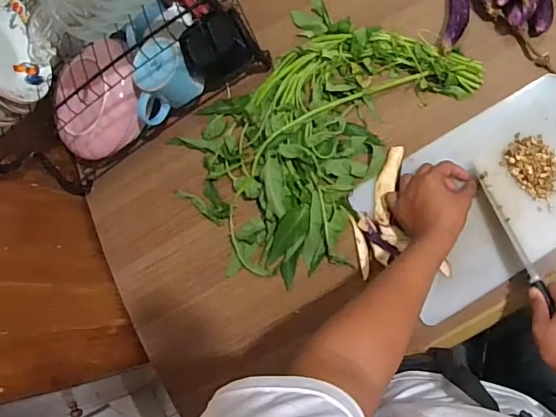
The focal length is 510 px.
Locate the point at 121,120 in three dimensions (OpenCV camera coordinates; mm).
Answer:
(-266, -132, 801)

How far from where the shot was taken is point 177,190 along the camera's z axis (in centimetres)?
83.7

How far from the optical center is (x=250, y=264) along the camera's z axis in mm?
784

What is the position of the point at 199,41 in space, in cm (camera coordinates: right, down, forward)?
(-12.7, -23.7, 71.8)

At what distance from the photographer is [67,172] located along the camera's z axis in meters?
0.850

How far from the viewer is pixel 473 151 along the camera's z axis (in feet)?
2.260

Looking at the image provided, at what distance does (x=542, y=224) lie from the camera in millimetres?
649

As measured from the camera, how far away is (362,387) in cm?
43.0

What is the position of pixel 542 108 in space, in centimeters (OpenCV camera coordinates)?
(38.6, -14.8, 66.2)

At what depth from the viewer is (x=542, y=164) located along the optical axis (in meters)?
0.652

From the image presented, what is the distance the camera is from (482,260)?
2.236 ft

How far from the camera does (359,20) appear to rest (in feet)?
2.551
